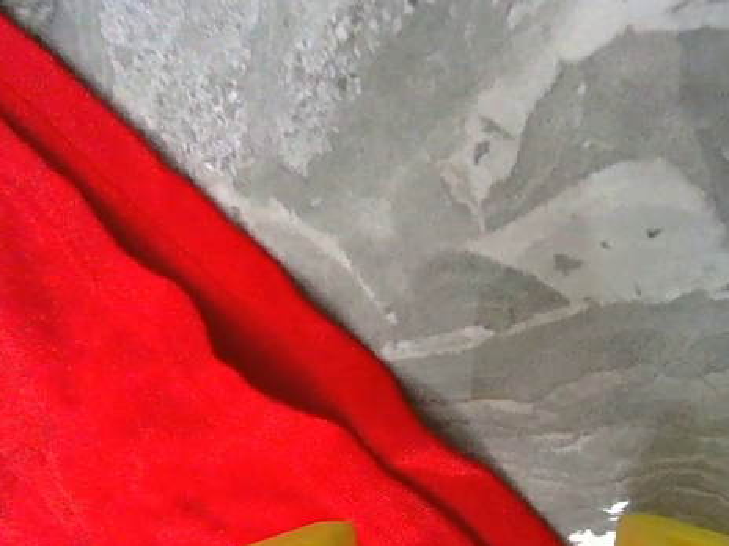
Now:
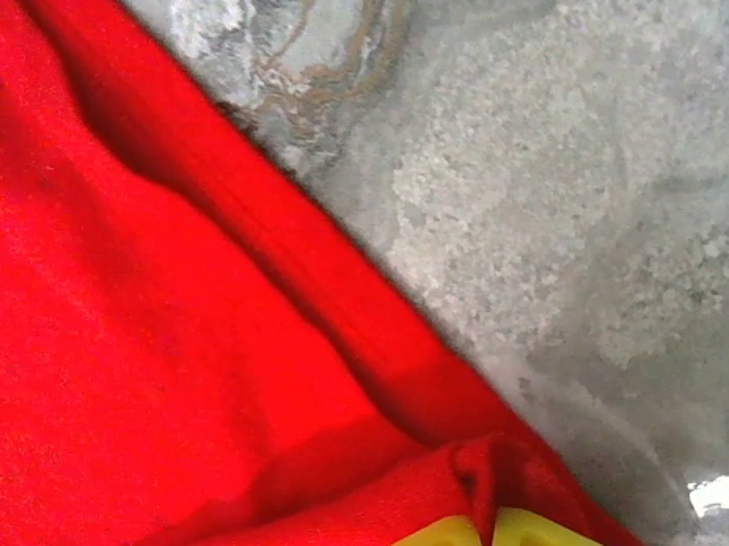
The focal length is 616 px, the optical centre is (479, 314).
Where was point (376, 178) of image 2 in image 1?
[87, 25]
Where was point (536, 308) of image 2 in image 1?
[229, 129]
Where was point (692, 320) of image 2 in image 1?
[343, 110]
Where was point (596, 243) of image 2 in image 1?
[258, 49]
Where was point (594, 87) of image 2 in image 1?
out of view
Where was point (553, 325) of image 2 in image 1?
[245, 143]
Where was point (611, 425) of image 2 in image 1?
[309, 239]
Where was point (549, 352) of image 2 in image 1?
[247, 173]
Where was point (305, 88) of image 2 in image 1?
out of view
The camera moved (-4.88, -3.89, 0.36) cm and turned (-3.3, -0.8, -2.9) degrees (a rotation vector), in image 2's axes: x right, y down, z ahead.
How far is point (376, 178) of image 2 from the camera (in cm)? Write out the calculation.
In image 1: (87, 25)
Lens distortion: small
Without the rotation = (87, 25) rotated by (3.3, 0.8, 2.9) degrees = (104, -37)
Parallax in x = 104 - 376 = -272 px
Pixels from centre = 104 - 479 = -375 px
Depth = (focal length * move right - pixels from centre * move ahead) / parallax = (616 * (-4.88) - (-375) * 0.36) / (-272) = (-3006.08 - (-135)) / (-272) = -2871.08 / (-272) = 10.6 cm
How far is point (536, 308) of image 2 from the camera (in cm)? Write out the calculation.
In image 1: (229, 129)
Lens distortion: small
Without the rotation = (229, 129) rotated by (3.3, 0.8, 2.9) degrees = (245, 78)
Parallax in x = 245 - 536 = -291 px
Pixels from centre = 245 - 479 = -234 px
Depth = (focal length * move right - pixels from centre * move ahead) / parallax = (616 * (-4.88) - (-234) * 0.36) / (-291) = (-3006.08 - (-84.24)) / (-291) = -2921.84 / (-291) = 10.0 cm
